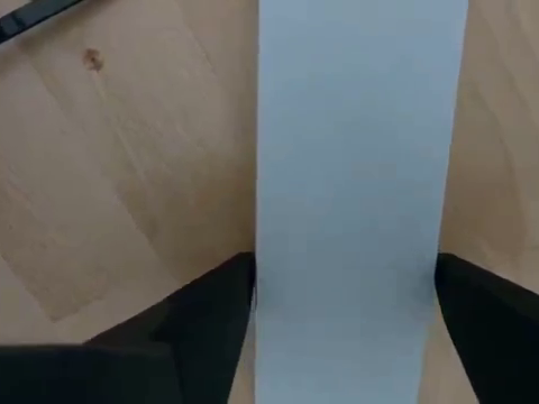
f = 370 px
Calculate the gripper-frame translation, excluding approach, that aligns the gripper with the white strip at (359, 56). (Unit: centimeters)
Answer: right 0.1 and up 5.8
